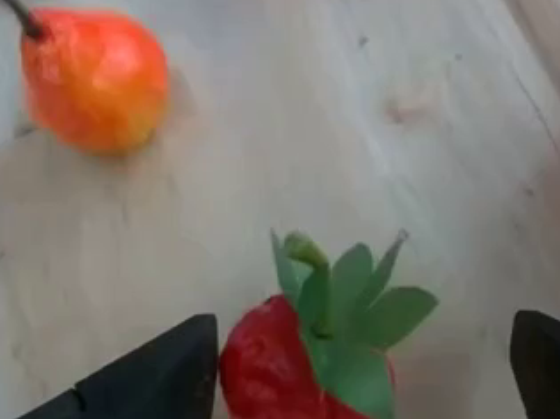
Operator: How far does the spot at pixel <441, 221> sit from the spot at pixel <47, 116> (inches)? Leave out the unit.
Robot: 3.4
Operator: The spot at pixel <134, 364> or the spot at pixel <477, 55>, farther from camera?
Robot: spot at pixel <477, 55>
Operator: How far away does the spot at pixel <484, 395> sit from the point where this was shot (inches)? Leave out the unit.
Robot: 4.4
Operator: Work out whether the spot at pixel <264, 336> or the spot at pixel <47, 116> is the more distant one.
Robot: spot at pixel <47, 116>
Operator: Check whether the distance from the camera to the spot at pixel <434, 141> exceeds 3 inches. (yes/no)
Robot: yes
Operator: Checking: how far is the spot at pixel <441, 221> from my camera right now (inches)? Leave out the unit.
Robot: 4.9
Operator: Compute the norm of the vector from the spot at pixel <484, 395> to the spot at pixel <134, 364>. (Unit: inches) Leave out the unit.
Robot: 2.7
